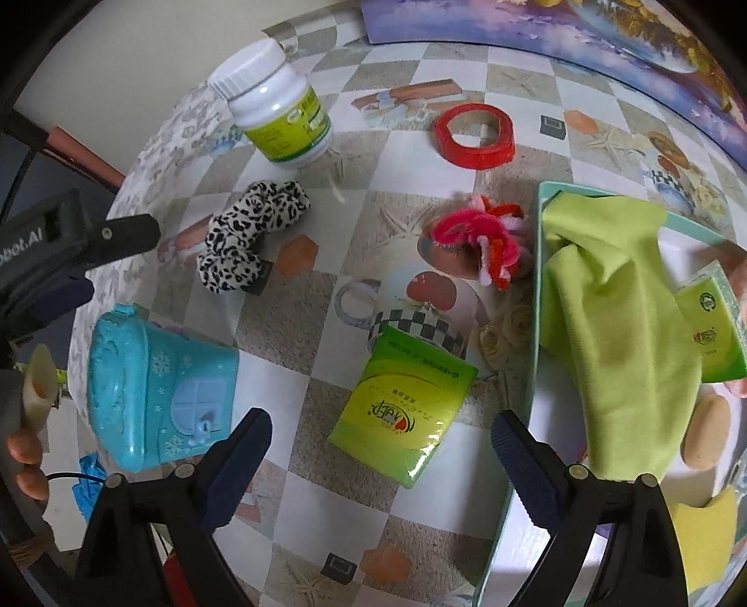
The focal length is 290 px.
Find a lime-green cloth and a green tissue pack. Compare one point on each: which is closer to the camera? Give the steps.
Lime-green cloth: pixel (613, 321), depth ≈ 9.1 cm
Green tissue pack: pixel (411, 391), depth ≈ 12.1 cm
Comparison: 9.1 < 12.1
Closer: lime-green cloth
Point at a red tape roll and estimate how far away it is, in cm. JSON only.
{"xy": [489, 157], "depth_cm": 14.2}
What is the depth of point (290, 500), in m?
0.149
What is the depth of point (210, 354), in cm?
14.7
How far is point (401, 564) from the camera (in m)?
0.126
